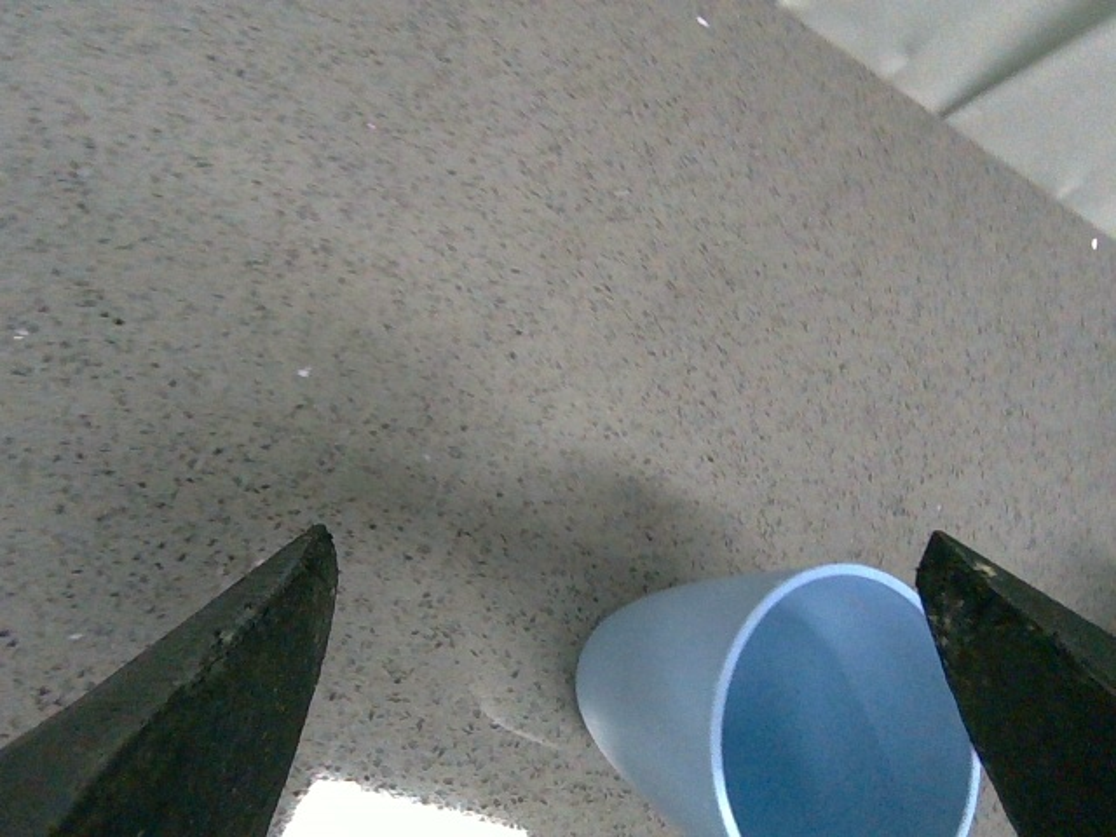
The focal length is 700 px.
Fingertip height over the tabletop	14.4 cm.
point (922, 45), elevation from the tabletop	2.2 cm.
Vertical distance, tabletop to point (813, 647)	6.3 cm.
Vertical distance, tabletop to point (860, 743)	7.6 cm.
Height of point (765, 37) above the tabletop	0.0 cm.
